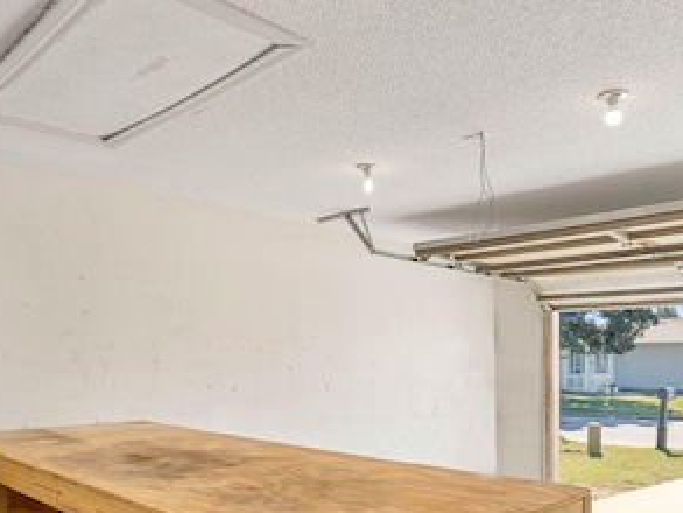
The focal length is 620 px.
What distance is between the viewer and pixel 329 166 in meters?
3.33

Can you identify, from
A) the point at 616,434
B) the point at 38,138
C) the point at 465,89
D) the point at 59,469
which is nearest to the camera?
the point at 59,469

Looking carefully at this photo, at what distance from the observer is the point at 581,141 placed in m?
2.90

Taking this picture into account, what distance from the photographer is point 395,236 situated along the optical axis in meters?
5.21

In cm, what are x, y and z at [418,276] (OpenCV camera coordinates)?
(69, 21, 544)

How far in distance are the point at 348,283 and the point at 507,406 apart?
230cm

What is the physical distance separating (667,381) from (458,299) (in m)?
15.0

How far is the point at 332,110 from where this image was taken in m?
2.61

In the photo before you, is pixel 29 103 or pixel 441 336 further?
pixel 441 336

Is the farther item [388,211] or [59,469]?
[388,211]

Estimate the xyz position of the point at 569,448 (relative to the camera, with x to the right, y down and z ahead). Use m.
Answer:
(4.08, 3.46, 10.47)

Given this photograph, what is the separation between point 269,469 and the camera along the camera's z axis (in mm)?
1434

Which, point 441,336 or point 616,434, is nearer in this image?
point 441,336

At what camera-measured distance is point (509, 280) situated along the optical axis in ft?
19.5

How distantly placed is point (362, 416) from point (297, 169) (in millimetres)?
2274

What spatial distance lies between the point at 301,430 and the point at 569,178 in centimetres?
244

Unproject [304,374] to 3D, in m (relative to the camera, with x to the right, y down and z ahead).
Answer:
(-0.27, 0.88, 4.41)

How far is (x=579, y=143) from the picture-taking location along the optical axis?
2927 mm

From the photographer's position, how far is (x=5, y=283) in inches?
124

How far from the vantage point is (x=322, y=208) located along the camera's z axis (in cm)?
421

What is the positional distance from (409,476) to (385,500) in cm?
22

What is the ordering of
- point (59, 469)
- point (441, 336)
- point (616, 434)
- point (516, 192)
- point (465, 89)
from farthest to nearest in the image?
1. point (616, 434)
2. point (441, 336)
3. point (516, 192)
4. point (465, 89)
5. point (59, 469)

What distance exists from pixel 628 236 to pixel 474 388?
2673 millimetres
